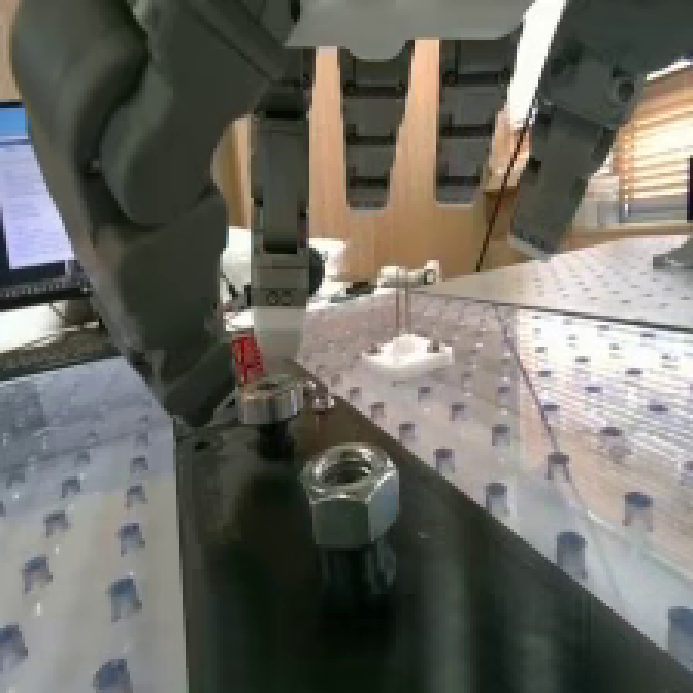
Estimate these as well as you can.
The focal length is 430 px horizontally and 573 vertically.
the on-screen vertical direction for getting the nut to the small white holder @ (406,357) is up
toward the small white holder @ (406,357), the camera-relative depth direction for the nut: farther
